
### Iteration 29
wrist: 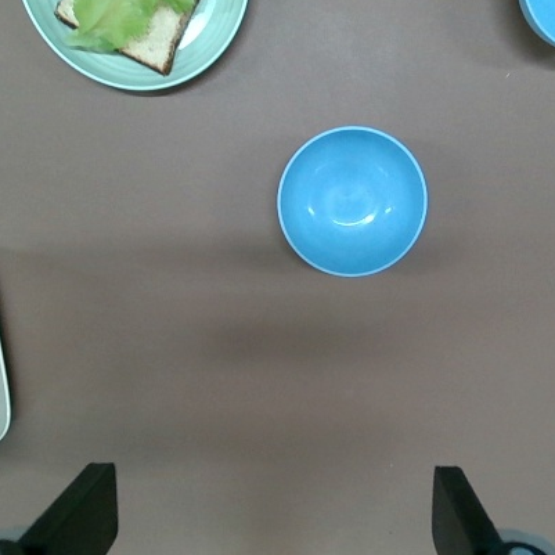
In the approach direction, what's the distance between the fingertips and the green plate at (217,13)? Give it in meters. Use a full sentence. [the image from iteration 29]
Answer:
Counting only the direction the gripper points, the green plate at (217,13) is ahead of the jaw tips by 0.339 m.
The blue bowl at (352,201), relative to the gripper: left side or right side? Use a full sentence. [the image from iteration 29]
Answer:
With the gripper as reference, the blue bowl at (352,201) sits to the right.

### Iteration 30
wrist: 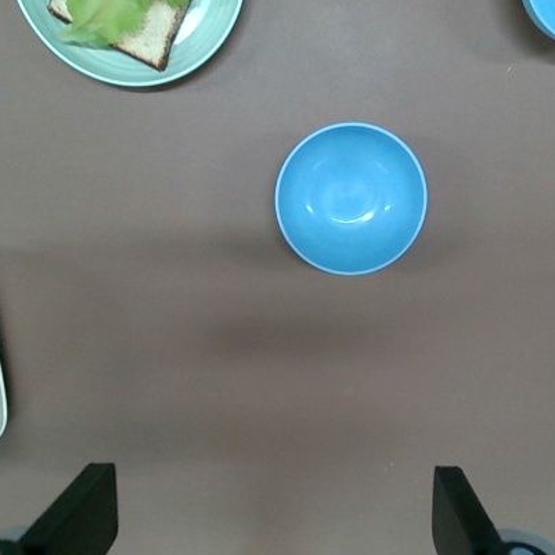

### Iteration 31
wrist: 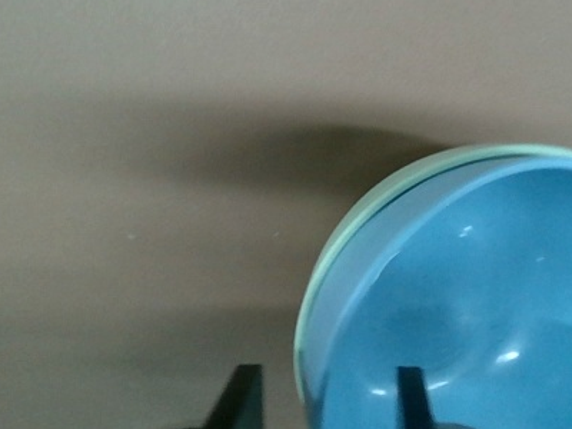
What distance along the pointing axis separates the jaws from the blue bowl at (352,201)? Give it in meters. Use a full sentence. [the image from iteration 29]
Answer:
Only counting the approach direction, the blue bowl at (352,201) is forward of the fingertip plane by 0.360 m.
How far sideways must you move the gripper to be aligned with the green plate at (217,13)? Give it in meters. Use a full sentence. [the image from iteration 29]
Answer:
The left-right offset of the green plate at (217,13) with respect to the end effector is 0.074 m left.
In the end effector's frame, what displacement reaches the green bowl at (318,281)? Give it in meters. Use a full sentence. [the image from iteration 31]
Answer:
The TCP reaches the green bowl at (318,281) after a tool-frame translation of 0.003 m left, 0.034 m up and 0.008 m forward.
